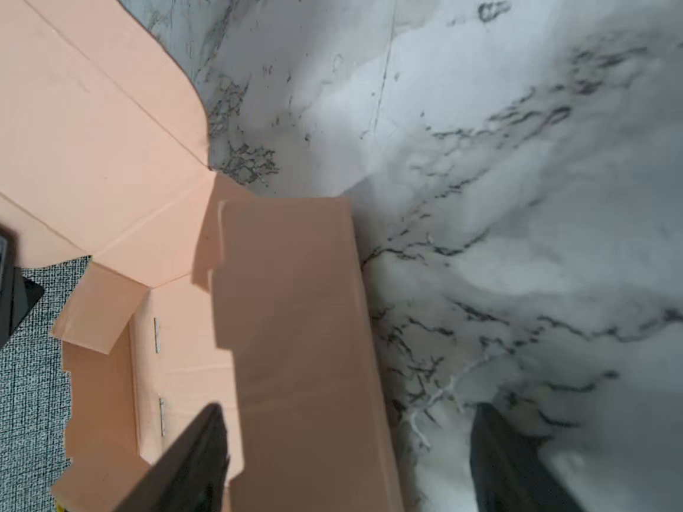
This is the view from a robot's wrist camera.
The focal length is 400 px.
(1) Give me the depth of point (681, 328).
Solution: 6.8 cm
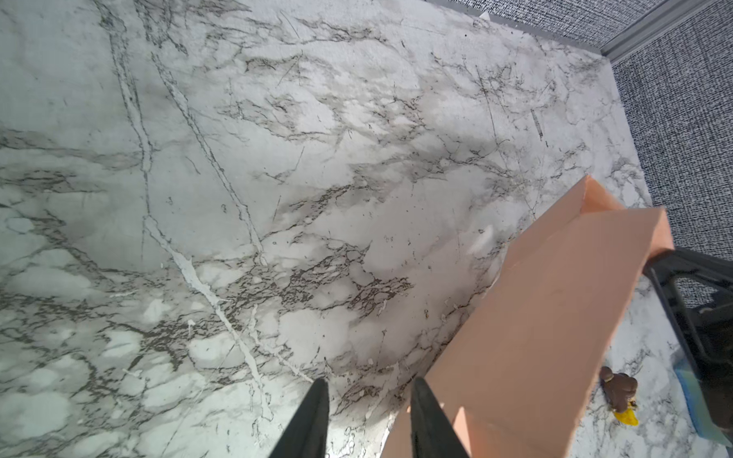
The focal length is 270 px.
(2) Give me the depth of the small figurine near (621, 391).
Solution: 33.0 cm
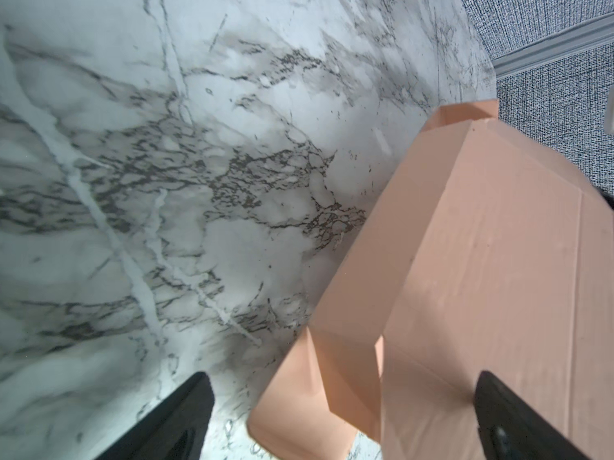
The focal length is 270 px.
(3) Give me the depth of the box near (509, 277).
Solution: 11.2 cm
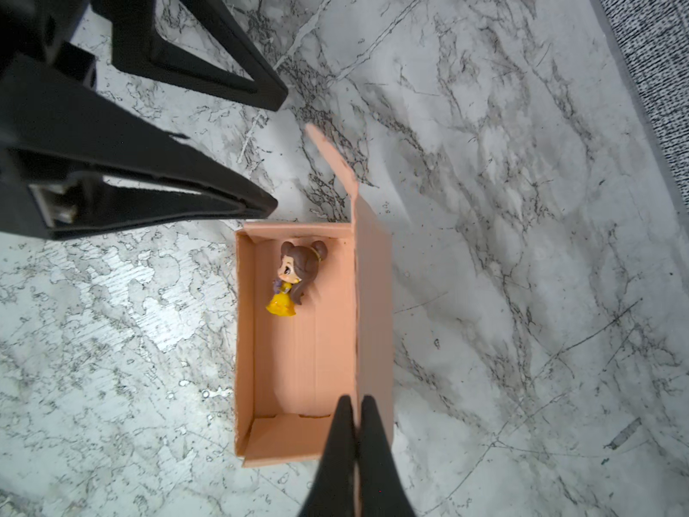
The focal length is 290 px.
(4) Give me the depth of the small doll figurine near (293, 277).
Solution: 21.4 cm
